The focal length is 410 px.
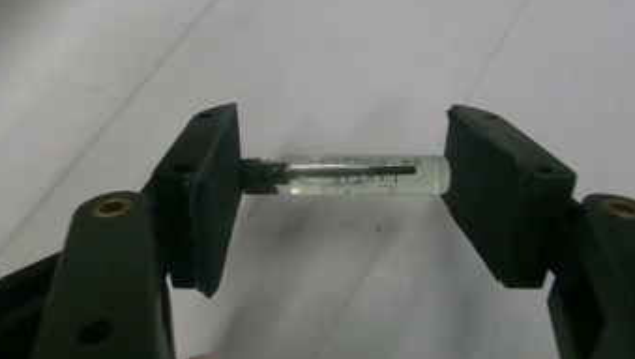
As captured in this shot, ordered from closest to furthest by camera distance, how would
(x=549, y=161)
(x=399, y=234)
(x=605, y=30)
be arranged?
(x=549, y=161) < (x=399, y=234) < (x=605, y=30)

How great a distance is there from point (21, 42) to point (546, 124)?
0.588 feet

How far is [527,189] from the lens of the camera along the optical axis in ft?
0.256

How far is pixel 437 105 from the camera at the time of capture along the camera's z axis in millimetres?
133

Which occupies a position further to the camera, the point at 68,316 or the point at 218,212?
the point at 218,212

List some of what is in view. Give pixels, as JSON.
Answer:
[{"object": "small clear tube", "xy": [360, 174]}]

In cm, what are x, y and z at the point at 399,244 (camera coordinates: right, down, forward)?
(2.4, 1.9, 12.0)

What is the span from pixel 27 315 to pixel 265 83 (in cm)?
9.2

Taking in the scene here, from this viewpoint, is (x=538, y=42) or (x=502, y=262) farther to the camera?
(x=538, y=42)

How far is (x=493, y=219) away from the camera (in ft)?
0.291

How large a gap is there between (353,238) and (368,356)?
1.28 inches

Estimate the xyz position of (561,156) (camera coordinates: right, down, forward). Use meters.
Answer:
(0.078, -0.008, 0.129)

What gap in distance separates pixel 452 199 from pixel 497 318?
38 millimetres

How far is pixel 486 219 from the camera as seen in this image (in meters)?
0.091

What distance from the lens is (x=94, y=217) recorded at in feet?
0.233

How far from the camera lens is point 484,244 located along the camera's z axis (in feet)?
0.304

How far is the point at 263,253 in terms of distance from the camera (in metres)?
0.119

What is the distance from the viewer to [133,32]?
0.457ft
